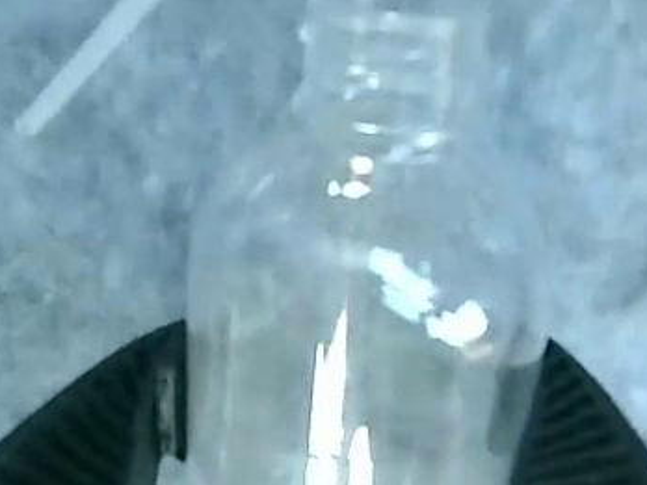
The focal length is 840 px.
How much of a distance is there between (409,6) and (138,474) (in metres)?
0.07

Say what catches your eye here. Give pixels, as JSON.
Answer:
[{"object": "clear plastic bottle", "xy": [367, 285]}]

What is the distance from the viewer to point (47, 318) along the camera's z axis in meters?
0.14

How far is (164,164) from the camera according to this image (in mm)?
119

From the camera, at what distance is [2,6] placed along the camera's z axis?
0.10 m

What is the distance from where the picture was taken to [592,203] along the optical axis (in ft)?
0.40

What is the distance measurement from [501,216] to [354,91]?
27mm

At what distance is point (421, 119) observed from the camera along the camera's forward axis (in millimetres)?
105

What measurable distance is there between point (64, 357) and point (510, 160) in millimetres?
80

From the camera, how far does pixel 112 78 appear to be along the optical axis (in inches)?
4.37

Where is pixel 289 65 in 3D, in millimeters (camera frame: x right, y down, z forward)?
(-4, -23, 107)

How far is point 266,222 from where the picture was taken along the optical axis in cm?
11.3

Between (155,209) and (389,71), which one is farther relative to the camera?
(155,209)

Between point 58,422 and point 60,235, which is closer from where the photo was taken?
point 58,422

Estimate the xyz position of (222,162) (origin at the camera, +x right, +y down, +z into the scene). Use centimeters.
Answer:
(-1.4, -1.1, 11.5)

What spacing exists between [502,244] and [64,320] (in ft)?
0.23

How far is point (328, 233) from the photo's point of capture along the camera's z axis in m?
0.11
